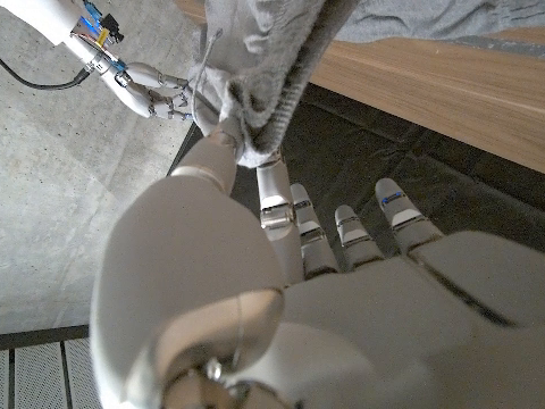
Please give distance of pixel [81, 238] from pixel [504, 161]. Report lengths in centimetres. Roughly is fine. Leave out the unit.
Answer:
148
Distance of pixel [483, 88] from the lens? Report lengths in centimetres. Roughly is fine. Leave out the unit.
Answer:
37
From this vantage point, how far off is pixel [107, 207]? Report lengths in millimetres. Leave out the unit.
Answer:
1127
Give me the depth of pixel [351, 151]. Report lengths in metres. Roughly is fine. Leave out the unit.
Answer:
0.63
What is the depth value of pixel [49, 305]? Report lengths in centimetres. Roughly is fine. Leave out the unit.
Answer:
119
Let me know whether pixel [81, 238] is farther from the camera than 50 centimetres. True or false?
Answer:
True
